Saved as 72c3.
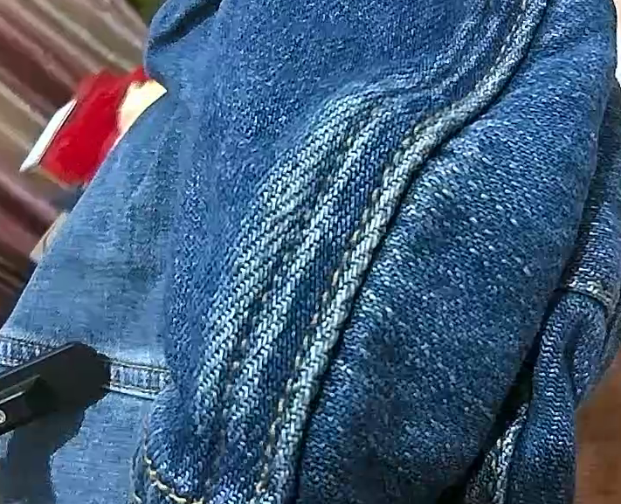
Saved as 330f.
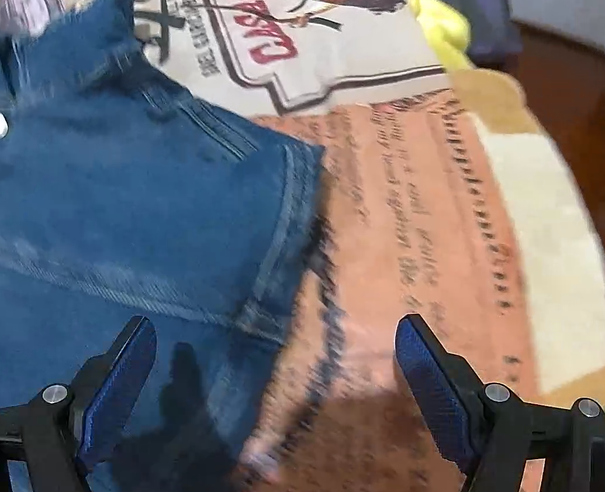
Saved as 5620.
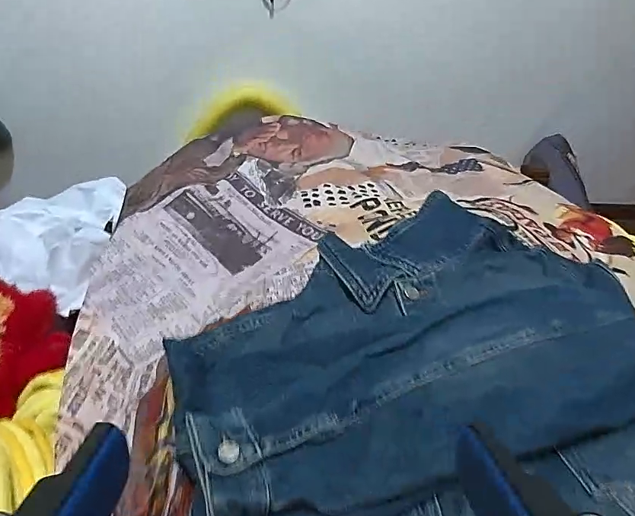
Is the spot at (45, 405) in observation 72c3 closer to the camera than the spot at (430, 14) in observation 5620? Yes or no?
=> Yes.
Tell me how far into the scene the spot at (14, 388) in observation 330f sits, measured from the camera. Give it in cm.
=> 12.4
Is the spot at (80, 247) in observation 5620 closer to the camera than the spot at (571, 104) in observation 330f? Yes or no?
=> Yes.
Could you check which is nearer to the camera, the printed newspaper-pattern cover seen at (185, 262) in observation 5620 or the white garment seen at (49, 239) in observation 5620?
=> printed newspaper-pattern cover
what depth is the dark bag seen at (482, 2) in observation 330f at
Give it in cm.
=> 93.7
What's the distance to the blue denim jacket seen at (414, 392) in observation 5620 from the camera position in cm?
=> 36.7
